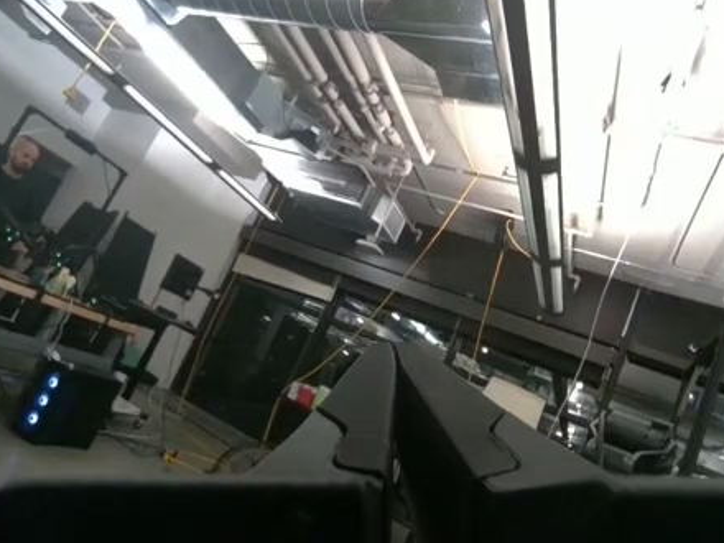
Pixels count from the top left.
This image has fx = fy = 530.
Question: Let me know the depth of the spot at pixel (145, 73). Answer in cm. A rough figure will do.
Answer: 424 cm

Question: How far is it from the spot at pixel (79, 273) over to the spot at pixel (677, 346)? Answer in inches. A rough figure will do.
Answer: 181 in

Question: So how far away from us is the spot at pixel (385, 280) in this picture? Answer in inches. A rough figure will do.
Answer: 205 in

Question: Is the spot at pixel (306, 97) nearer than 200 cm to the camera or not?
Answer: nope

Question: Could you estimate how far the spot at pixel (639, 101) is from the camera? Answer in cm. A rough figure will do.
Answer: 273 cm

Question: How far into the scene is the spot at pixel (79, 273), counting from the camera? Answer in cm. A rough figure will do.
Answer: 365 cm

